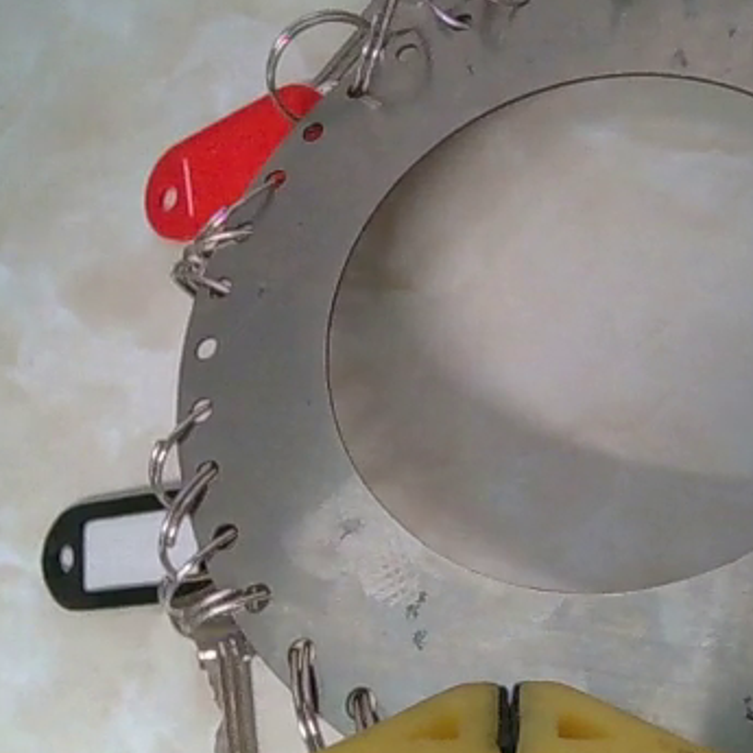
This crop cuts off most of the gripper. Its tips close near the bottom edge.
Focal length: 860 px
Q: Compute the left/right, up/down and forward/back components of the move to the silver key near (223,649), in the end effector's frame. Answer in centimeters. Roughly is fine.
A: It's 5 centimeters to the left, 4 centimeters down and 6 centimeters forward in the gripper's frame.
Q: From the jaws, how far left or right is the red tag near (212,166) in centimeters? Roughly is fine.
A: Should be 6 centimeters to the left.
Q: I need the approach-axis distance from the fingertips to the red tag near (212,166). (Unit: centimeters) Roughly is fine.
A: Roughly 11 centimeters.
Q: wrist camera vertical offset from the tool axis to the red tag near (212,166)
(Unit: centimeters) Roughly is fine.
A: Target offset 4 centimeters up.
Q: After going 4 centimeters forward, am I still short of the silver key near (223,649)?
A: Yes
